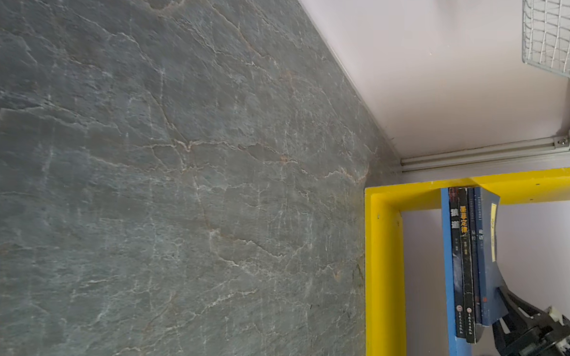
From the viewpoint of this photo, the surface at x=90, y=149 is 0.221 meters away.
The surface at x=153, y=13 lies at roughly 0.266 meters from the camera.
The distance from the camera to the surface at x=29, y=96 is 0.201 meters.
Along the camera's viewing axis, the surface at x=401, y=74 is 0.565 meters out.
The surface at x=251, y=272 sits 0.315 meters from the camera.
In the comparison between the surface at x=344, y=327 and the surface at x=98, y=37, the closer to the camera is the surface at x=98, y=37.
Taking depth into account, the surface at x=153, y=13 and the surface at x=401, y=74 are 0.432 meters apart.
The estimated distance from the surface at x=90, y=149 to the surface at x=344, y=327 is 0.372 meters.
